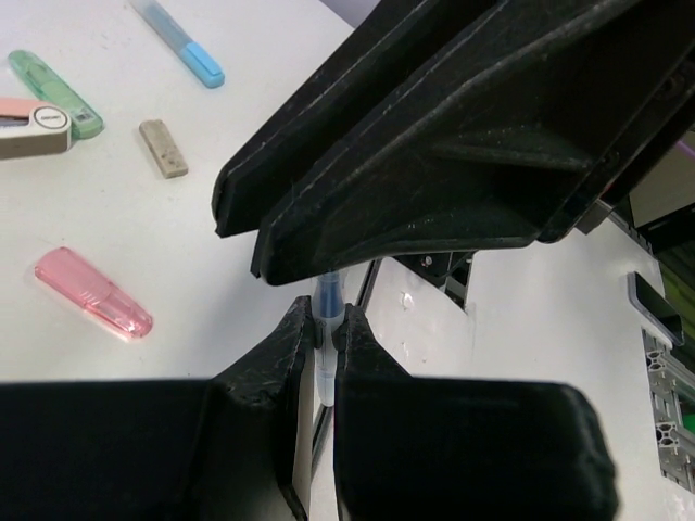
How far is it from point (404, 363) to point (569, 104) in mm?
354

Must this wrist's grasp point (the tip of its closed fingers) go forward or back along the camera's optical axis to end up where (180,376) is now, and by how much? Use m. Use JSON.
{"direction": "forward", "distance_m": 0.165}

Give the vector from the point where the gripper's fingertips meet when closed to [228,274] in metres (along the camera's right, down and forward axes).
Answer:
(-0.096, -0.008, 0.218)

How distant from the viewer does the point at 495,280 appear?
0.567 metres

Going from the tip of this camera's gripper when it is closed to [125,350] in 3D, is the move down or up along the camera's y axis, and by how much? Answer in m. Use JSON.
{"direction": "down", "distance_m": 0.044}

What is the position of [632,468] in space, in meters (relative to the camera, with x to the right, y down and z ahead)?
(0.378, 0.271, 0.559)

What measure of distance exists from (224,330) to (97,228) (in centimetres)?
12.4

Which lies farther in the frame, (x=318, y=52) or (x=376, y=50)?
(x=318, y=52)

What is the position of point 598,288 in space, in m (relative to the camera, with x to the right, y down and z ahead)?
(0.417, 0.039, 0.702)

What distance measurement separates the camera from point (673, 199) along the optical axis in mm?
2889

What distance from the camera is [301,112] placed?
74mm

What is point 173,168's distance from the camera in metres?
0.367

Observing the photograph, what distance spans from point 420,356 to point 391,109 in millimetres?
394

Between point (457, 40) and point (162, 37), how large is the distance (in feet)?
1.499

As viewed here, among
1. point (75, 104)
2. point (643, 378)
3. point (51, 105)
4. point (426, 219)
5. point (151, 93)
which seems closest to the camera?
point (426, 219)

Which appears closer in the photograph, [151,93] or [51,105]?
[51,105]

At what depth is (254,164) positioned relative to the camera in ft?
0.237

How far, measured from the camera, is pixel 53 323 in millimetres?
285

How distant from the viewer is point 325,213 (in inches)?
2.75

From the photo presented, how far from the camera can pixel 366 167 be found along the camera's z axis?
6.9 centimetres

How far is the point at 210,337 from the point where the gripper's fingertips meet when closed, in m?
0.218

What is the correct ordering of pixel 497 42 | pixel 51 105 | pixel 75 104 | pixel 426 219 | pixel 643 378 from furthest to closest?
1. pixel 643 378
2. pixel 75 104
3. pixel 51 105
4. pixel 426 219
5. pixel 497 42

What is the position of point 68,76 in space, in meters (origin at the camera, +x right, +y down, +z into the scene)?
(-0.239, -0.161, 0.362)

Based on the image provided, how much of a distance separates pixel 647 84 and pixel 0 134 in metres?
0.367

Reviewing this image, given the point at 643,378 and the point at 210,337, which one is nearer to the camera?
the point at 210,337

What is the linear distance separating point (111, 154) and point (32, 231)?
0.091 m

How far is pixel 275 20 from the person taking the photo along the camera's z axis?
53.7 centimetres
